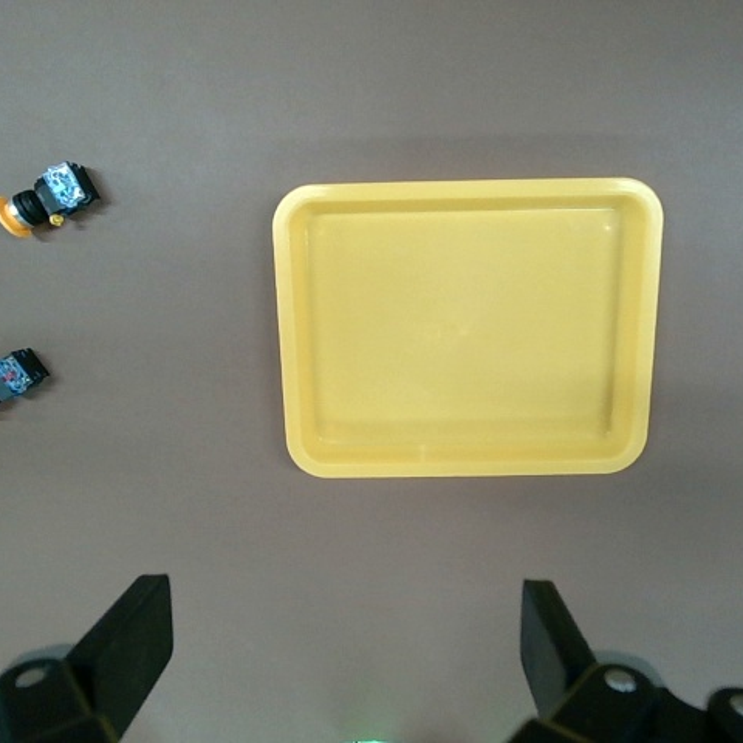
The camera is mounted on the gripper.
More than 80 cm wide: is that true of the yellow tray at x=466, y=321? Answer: no
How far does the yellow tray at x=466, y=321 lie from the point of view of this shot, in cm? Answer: 55
